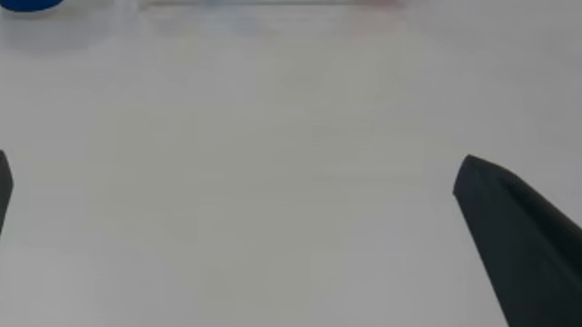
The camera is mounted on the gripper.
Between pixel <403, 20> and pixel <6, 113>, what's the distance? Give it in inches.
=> about 13.1 inches
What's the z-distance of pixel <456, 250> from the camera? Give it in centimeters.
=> about 31.2 centimeters
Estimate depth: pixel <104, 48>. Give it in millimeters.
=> about 434 millimeters
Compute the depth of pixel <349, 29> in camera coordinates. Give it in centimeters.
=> about 49.0 centimeters
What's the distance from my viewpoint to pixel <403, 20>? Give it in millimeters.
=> about 513 millimeters
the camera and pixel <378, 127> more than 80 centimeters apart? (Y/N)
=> N
